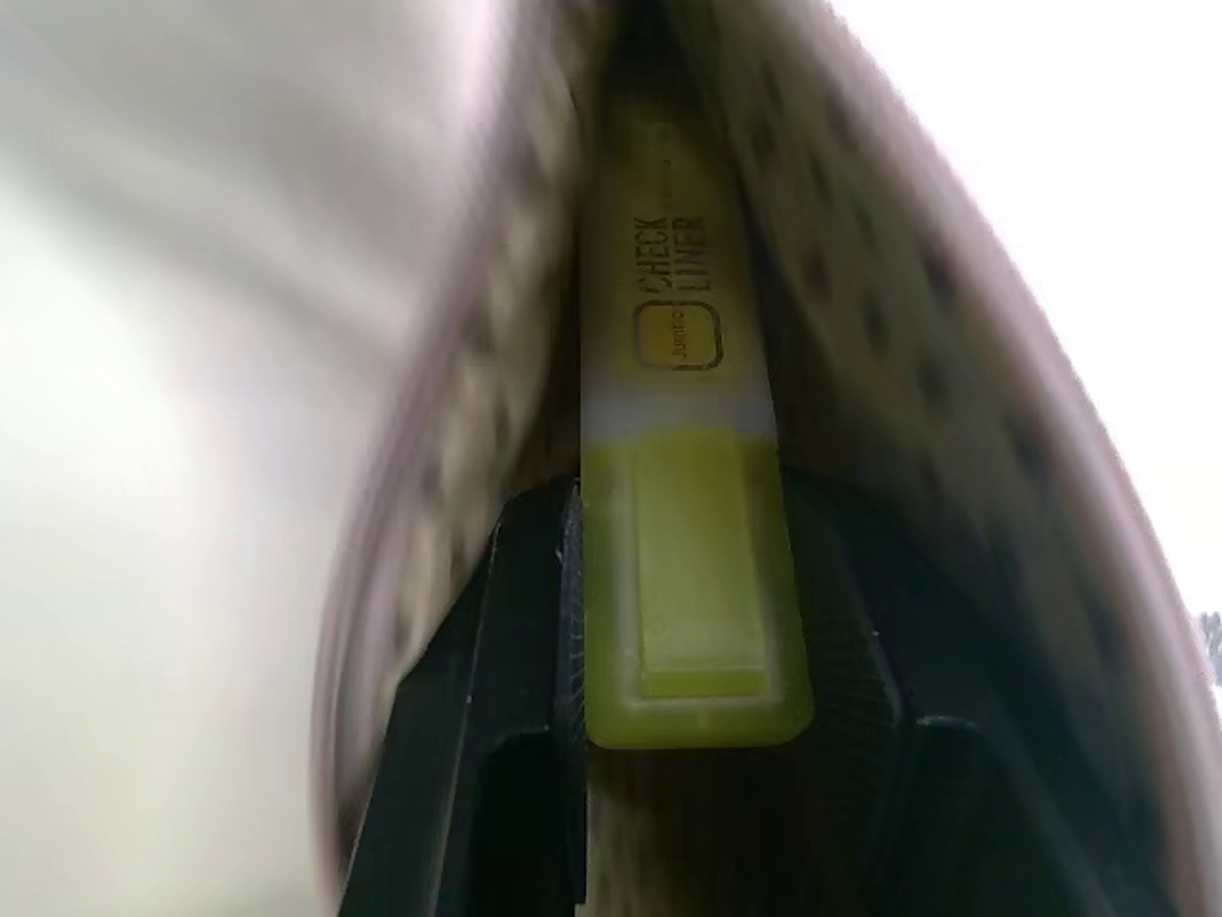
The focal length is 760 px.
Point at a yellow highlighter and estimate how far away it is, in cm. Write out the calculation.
Pixel: (673, 478)
Endpoints: (581, 414), (774, 410)
Apparent size = √((774 - 581)² + (414 - 410)²) = 193 px
True size ≈ 2.2 cm
Distance from the camera = focal length × true size / apparent size = 760 × 2.2 / 193 = 8.7 cm
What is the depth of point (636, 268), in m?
0.09
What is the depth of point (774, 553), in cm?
8.0
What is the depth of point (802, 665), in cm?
7.5
